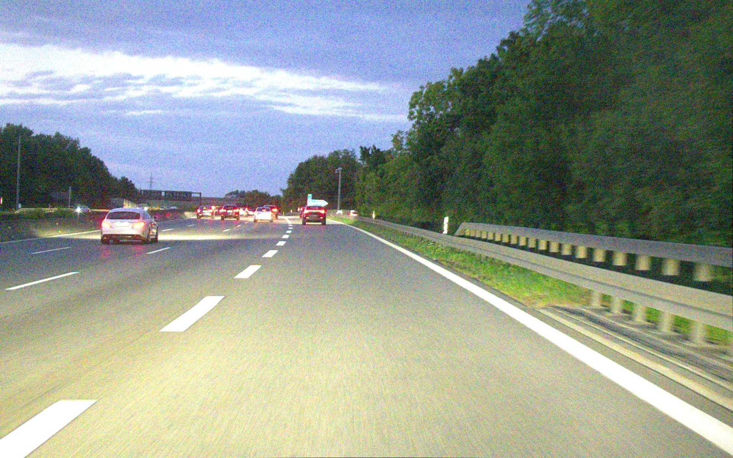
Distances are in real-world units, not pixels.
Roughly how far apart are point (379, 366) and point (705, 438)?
175 inches

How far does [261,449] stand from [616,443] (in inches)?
91.8

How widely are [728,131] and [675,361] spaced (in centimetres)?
1120

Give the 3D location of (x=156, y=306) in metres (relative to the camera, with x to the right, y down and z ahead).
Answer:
(-3.12, 1.23, 19.61)

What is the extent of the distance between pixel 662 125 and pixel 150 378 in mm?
19402

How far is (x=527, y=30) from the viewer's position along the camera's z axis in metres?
49.1

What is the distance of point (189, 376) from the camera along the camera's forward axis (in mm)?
11730

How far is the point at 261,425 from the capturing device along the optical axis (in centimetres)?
913

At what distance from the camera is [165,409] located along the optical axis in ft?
32.4

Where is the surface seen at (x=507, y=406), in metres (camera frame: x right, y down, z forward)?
(1.13, 1.42, 10.25)

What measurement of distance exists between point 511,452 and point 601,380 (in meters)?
3.62

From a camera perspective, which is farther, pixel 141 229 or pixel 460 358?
pixel 141 229

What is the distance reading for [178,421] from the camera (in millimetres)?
9373

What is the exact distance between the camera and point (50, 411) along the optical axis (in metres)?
9.69

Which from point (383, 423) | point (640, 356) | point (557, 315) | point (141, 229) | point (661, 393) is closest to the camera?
point (383, 423)

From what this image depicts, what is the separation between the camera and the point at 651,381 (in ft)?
38.1

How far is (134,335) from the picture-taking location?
50.9 ft

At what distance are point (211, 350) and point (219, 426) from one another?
189 inches

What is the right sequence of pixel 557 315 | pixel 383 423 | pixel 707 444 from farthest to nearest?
pixel 557 315 > pixel 383 423 > pixel 707 444

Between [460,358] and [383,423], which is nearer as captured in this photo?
[383,423]

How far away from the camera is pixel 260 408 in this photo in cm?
1000

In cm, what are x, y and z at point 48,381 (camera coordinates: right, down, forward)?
(-276, 136, 1146)

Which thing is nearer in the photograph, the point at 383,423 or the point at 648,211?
the point at 383,423
